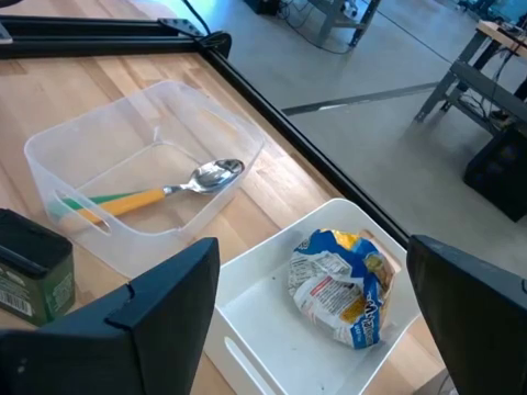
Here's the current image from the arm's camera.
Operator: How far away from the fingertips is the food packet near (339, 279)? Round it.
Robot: 21 cm
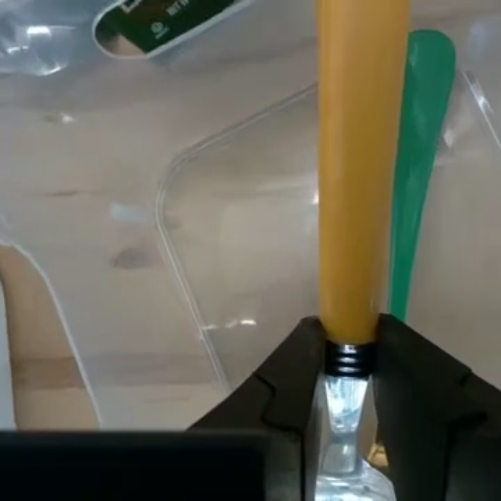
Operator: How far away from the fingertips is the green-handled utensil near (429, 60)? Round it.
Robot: 10 cm
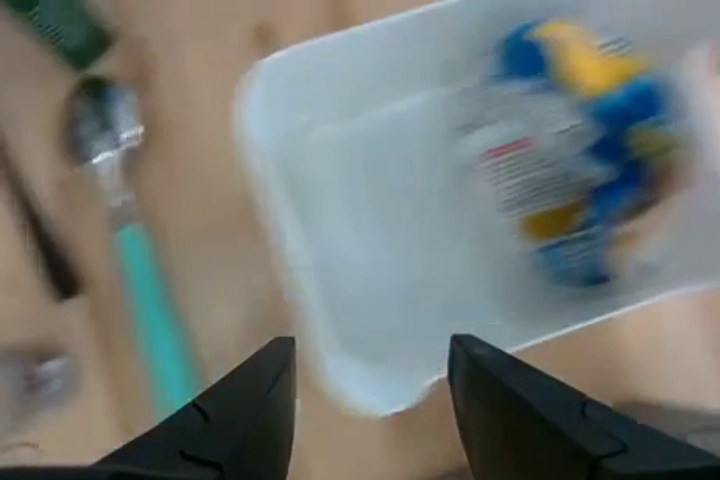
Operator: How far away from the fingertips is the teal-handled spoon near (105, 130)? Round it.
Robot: 22 cm
